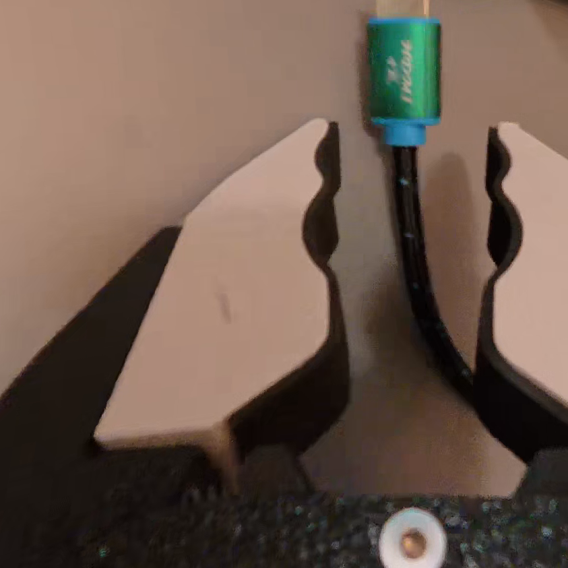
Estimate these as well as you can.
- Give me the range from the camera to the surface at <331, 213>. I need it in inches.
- Approx. 4.2 in
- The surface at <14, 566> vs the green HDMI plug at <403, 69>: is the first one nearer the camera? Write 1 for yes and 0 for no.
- 1
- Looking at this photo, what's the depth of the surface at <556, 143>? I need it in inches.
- Approx. 7.0 in
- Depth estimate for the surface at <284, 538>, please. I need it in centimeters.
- Approx. 5.7 cm
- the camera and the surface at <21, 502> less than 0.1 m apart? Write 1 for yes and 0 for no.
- 1
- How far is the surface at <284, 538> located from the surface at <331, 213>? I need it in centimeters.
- Approx. 6.3 cm
